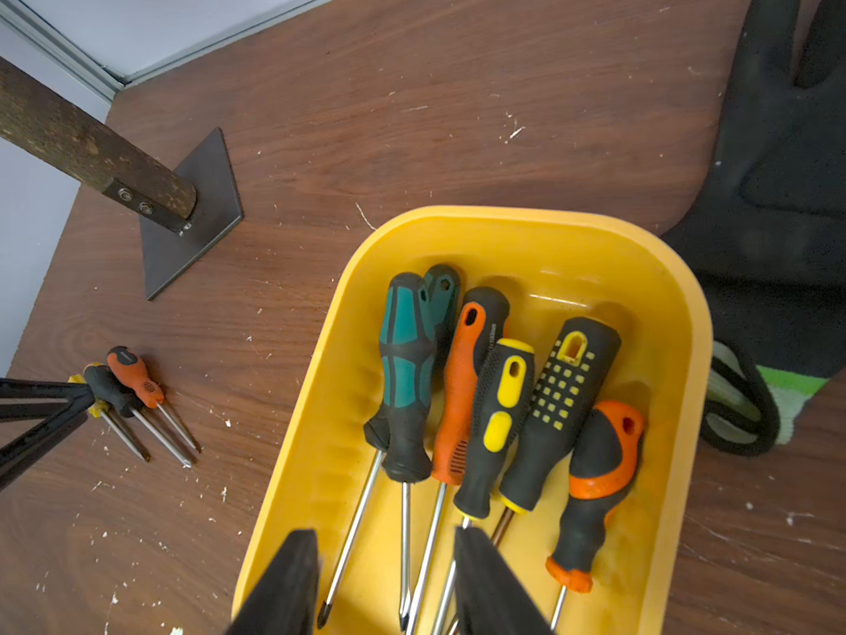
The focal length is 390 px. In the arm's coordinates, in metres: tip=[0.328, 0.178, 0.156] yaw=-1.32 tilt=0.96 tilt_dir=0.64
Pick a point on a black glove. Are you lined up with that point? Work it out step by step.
Black glove: pixel (796, 234)
Going straight down, the gripper lands at: (504, 530)
Offset right in the picture ≈ 0.138 m
Offset up in the picture ≈ 0.111 m
Picture right, in the arm's axes = (cos(yaw), sin(yaw)) = (cos(-1.32), sin(-1.32)) = (0.248, -0.969)
Picture up, in the arm's axes = (-sin(yaw), cos(yaw)) = (0.969, 0.248)
Move = offset right × picture right + offset up × picture up = 0.138 × (0.248, -0.969) + 0.111 × (0.969, 0.248) = (0.142, -0.106) m
New position = tip + move = (0.328, 0.178) + (0.142, -0.106) = (0.470, 0.072) m
Distance to move = √(0.142² + (-0.106)²) = 0.177 m
Lined up (within 0.02 m)? 0.177 ≥ 0.02, so no
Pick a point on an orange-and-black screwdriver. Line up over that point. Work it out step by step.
Orange-and-black screwdriver: pixel (607, 451)
Going straight down, the gripper lands at: (504, 530)
Offset right in the picture ≈ 0.053 m
Offset up in the picture ≈ 0.032 m
Picture right, in the arm's axes = (cos(yaw), sin(yaw)) = (cos(-1.32), sin(-1.32)) = (0.248, -0.969)
Picture up, in the arm's axes = (-sin(yaw), cos(yaw)) = (0.969, 0.248)
Move = offset right × picture right + offset up × picture up = 0.053 × (0.248, -0.969) + 0.032 × (0.969, 0.248) = (0.044, -0.043) m
New position = tip + move = (0.328, 0.178) + (0.044, -0.043) = (0.372, 0.135) m
Distance to move = √(0.044² + (-0.043)²) = 0.062 m
Already lined up (within 0.02 m)? 0.062 ≥ 0.02, so no
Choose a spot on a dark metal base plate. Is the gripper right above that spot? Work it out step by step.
Dark metal base plate: pixel (170, 252)
Going straight down, the gripper lands at: (504, 530)
Offset right in the picture ≈ -0.331 m
Offset up in the picture ≈ 0.251 m
Picture right, in the arm's axes = (cos(yaw), sin(yaw)) = (cos(-1.32), sin(-1.32)) = (0.248, -0.969)
Picture up, in the arm's axes = (-sin(yaw), cos(yaw)) = (0.969, 0.248)
Move = offset right × picture right + offset up × picture up = -0.331 × (0.248, -0.969) + 0.251 × (0.969, 0.248) = (0.161, 0.383) m
New position = tip + move = (0.328, 0.178) + (0.161, 0.383) = (0.489, 0.561) m
Distance to move = √(0.161² + 0.383²) = 0.415 m
Lined up (within 0.02 m)? 0.415 ≥ 0.02, so no
